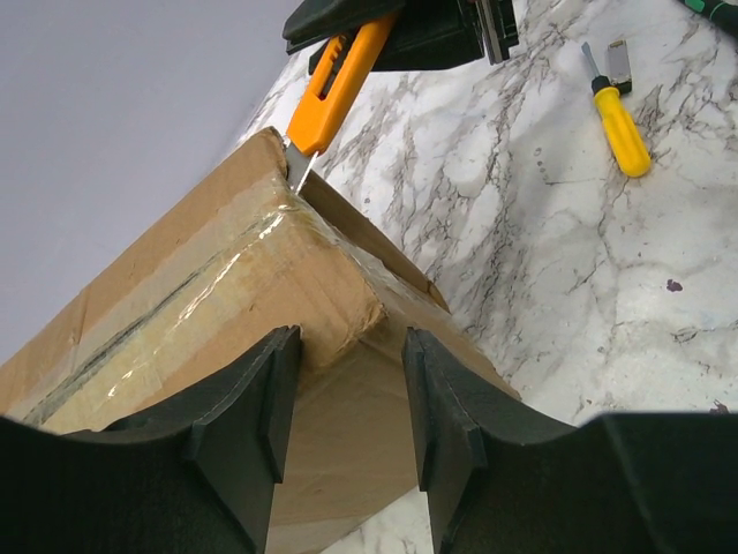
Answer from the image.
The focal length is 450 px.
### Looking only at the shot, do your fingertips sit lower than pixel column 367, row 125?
Yes.

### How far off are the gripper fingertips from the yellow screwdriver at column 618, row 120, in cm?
30.2 centimetres.

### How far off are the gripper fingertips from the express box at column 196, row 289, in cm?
7.1 centimetres.

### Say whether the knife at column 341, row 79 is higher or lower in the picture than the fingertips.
Higher.

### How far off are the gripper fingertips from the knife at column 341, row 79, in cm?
12.1 centimetres.

